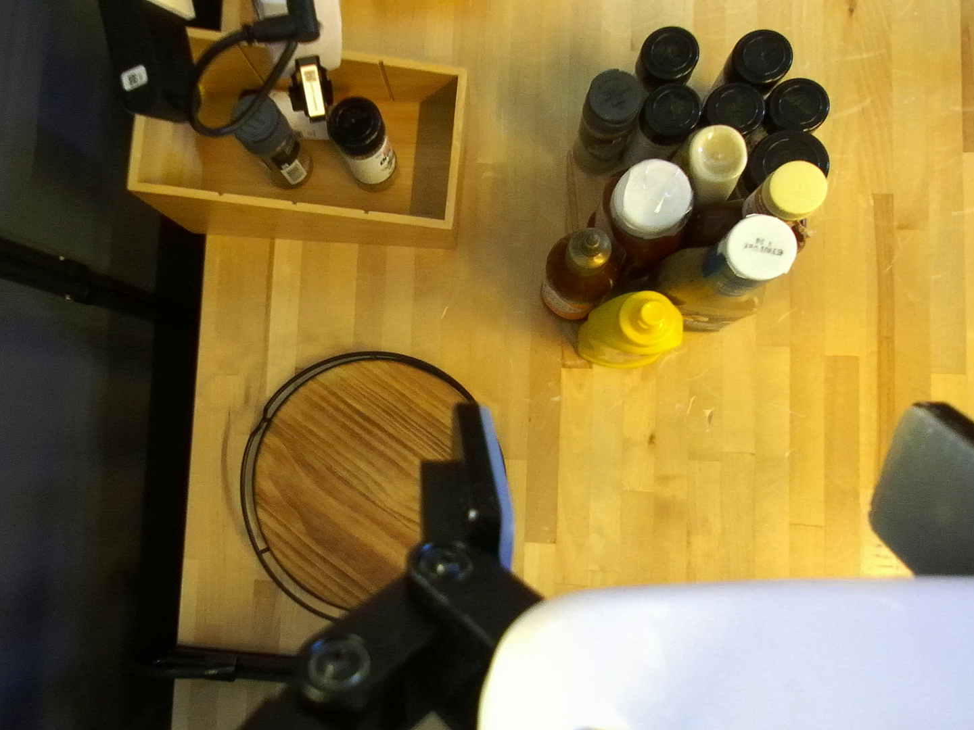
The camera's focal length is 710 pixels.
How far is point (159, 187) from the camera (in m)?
0.595
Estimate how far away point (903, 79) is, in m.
0.634
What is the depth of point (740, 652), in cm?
7.3
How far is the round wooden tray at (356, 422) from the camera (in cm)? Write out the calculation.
Actual span ~ 24.0 cm
Opposite edges: (291, 596), (387, 353)
Span in the image = sqrt((387 - 291)**2 + (596 - 353)**2) = 261 px
Depth = focal length * actual span / span in the image = 710 * 24.0 / 261 = 65.3 cm
